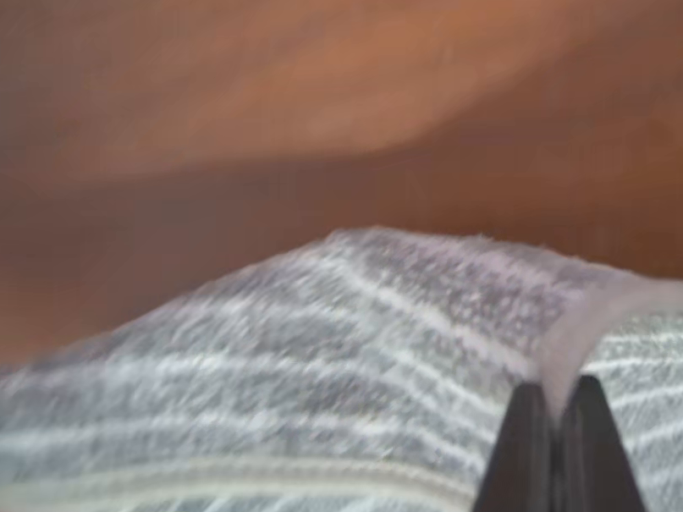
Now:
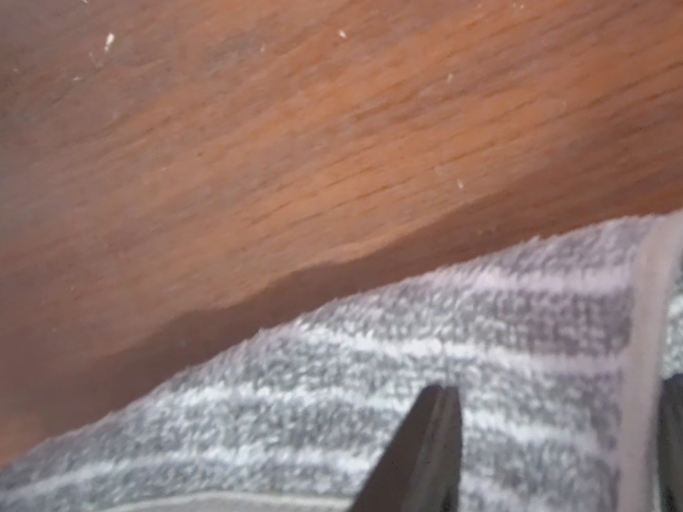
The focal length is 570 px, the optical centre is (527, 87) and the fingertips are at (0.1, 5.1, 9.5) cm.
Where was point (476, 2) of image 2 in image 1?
out of view
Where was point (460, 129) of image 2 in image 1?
[453, 12]
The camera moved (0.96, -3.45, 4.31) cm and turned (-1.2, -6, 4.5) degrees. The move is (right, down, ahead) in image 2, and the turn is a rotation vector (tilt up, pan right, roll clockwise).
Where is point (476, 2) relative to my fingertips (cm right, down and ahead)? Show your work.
Match in image 1: out of view, so can't triangulate
Estimated depth ≈ 13.8 cm
Right of the camera ≈ -1.2 cm
Down from the camera ≈ -1.9 cm
From the fingertips = (right, down, depth) − fingertips = (-1.2, -1.9, 13.8) − (0.1, 5.1, 9.5) = (-1.3, -7.0, 4.3) cm
Between the fingers? no
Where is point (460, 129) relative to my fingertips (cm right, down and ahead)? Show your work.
Match in image 1: (453, 12)
Lens distortion: small, but non-square pixels can throw off triangulation
Estimated depth ≈ 14.0 cm
Right of the camera = (x − centre x) × depth / focal length = (460 − 527) × 14.0 / 570 = -1.6 cm
Down from the camera = (y − centre y) × depth / focal length = (129 − 87) × 14.0 / 570 = 1.0 cm
From the fingertips = (right, down, depth) − fingertips = (-1.6, 1.0, 14.0) − (0.1, 5.1, 9.5) = (-1.7, -4.1, 4.5) cm
Between the fingers? no
